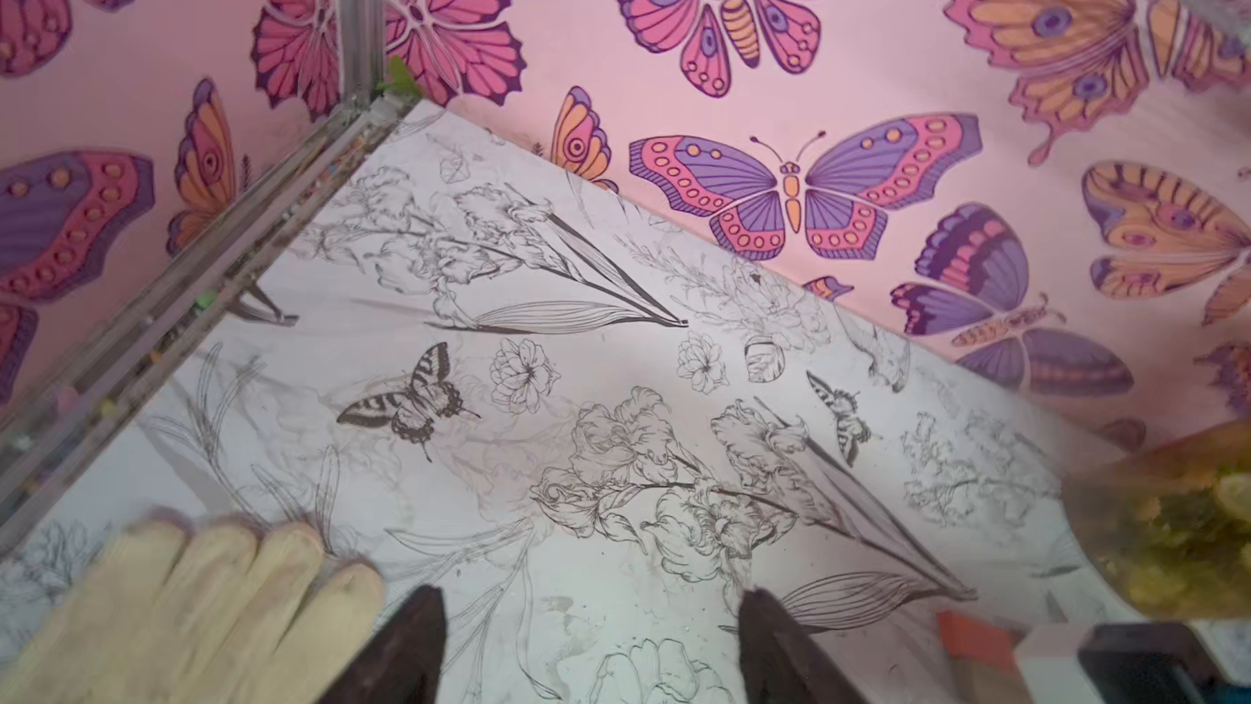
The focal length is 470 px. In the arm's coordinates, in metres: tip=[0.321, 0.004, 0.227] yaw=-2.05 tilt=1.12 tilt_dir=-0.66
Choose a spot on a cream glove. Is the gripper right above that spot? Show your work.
Cream glove: pixel (175, 665)
Going straight down, the gripper lands at: (459, 673)
Error right in the picture ≈ -0.131 m
Error up in the picture ≈ 0.001 m
Picture right, in the arm's axes = (cos(yaw), sin(yaw)) = (cos(-2.05), sin(-2.05)) = (-0.461, -0.887)
Picture up, in the arm's axes = (-sin(yaw), cos(yaw)) = (0.887, -0.461)
Move = error right · picture right + error up · picture up = -0.131 · (-0.461, -0.887) + 0.001 · (0.887, -0.461) = (0.061, 0.116) m
New position = tip + move = (0.321, 0.004) + (0.061, 0.116) = (0.382, 0.120) m
Length of the move = √(0.061² + 0.116²) = 0.131 m
Lined up (within 0.02 m)? 0.131 ≥ 0.02, so no
